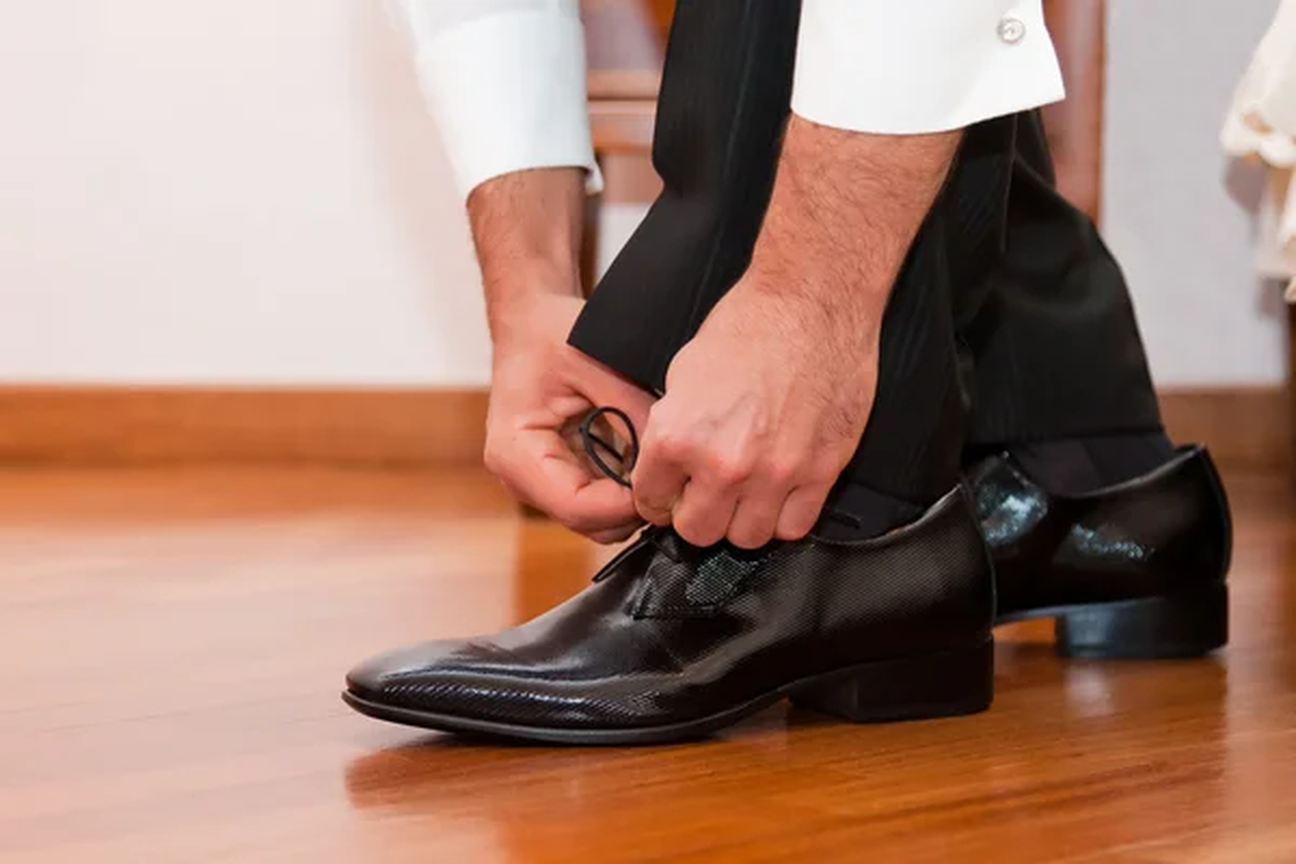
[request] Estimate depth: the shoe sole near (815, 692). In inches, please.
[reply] It's 51.3 in away.
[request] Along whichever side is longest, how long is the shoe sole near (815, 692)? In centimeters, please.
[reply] About 30.0 cm, I think.
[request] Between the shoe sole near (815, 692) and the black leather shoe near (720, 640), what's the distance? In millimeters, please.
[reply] Around 75 mm.
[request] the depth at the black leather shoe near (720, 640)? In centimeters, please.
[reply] 125.1 cm, roughly.
